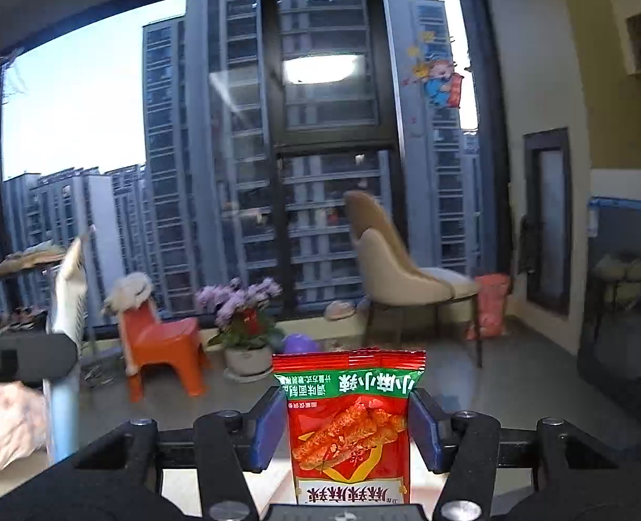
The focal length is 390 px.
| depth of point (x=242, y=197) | 2.32 m |
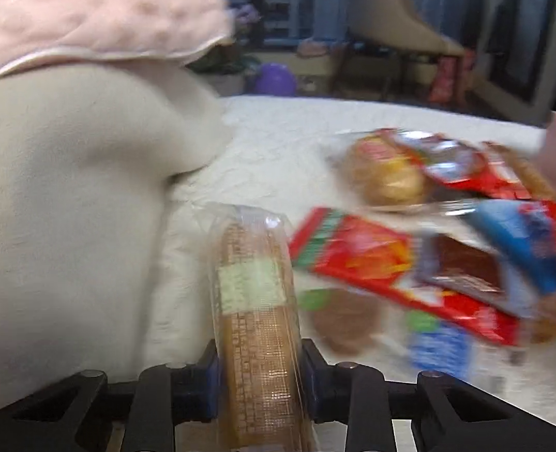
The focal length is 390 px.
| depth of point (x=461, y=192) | 0.26 m |
